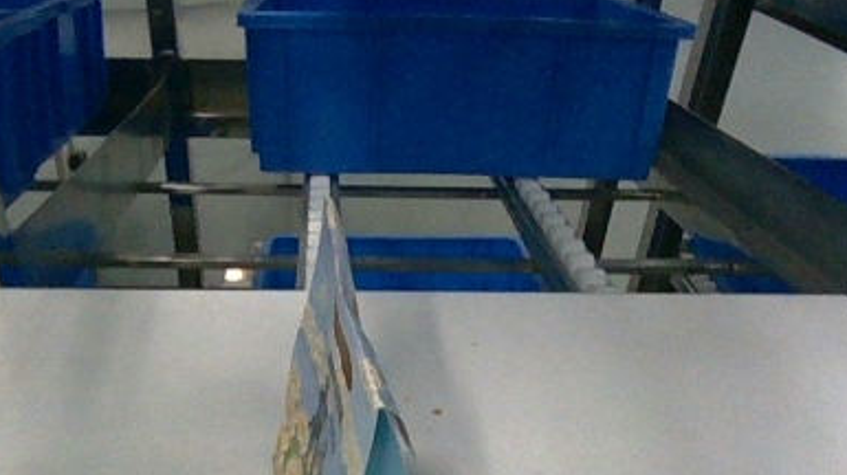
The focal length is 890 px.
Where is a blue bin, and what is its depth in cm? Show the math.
Location: (386, 80)
Edge pixels: (250, 78), (668, 87)
Span in the image = sqrt((668 - 250)^2 + (87 - 78)^2) = 418 px
Real span: about 43.1 cm
Depth = focal length * real span / span in the image = 890 * 43.1 / 418 = 91.8 cm
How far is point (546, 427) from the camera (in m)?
0.47
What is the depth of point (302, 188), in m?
1.03
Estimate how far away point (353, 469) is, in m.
0.30
